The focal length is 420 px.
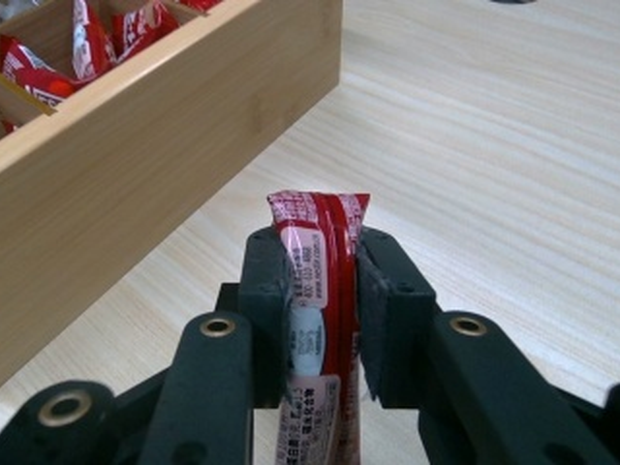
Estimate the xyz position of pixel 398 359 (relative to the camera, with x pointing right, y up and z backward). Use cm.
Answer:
(1.5, -2.2, -7.4)

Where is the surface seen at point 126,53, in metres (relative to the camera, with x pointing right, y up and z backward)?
(-0.074, 0.073, -0.165)

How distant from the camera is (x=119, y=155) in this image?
0.477ft

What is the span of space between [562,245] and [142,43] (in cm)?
19.1

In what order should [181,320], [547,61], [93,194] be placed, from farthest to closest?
[547,61] → [181,320] → [93,194]

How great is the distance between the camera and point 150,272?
0.18 m

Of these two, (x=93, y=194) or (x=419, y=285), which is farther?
(x=93, y=194)

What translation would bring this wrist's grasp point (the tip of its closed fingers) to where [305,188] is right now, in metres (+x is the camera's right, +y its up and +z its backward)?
(-0.003, 0.028, -0.093)

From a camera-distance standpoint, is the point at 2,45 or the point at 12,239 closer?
the point at 12,239

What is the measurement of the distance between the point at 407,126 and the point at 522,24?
131 millimetres

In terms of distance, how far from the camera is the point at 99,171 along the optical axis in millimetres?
142

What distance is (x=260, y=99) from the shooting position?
198mm

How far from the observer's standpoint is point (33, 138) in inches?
4.72

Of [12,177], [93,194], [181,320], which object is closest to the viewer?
[12,177]

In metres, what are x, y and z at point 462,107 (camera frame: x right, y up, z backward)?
(0.083, 0.069, -0.237)

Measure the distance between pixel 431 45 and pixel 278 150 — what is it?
132 mm

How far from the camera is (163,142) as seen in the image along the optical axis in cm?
16.0

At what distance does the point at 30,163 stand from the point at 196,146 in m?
0.07

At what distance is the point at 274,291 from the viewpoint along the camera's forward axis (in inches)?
2.75

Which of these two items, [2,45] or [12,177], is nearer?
[12,177]

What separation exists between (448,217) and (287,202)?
124 millimetres

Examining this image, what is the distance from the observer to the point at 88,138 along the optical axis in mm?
132

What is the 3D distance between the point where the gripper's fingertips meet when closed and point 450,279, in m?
0.09

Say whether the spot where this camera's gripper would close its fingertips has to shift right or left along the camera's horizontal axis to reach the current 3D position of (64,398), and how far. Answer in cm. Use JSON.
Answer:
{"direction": "left", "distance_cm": 3.4}

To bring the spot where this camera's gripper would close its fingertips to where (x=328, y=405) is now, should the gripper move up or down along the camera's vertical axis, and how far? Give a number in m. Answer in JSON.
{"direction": "down", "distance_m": 0.029}

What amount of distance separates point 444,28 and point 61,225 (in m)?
0.27

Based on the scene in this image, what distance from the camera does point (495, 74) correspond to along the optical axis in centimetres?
25.4
